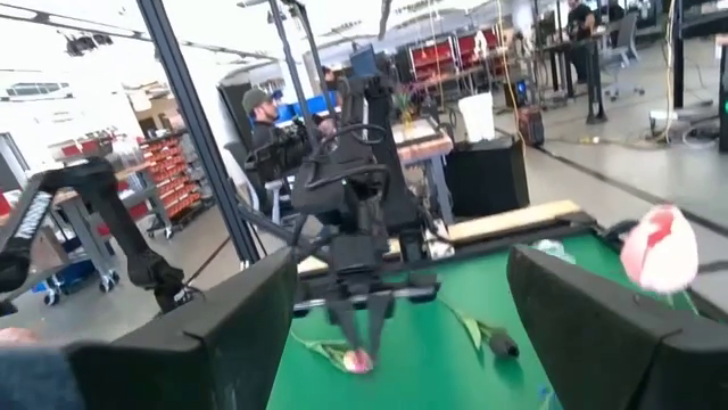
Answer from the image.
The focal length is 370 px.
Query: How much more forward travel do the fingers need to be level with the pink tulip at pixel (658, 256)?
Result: ~5.8 cm
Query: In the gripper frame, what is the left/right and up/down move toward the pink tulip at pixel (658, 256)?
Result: 13.0 cm to the right, 3.0 cm down
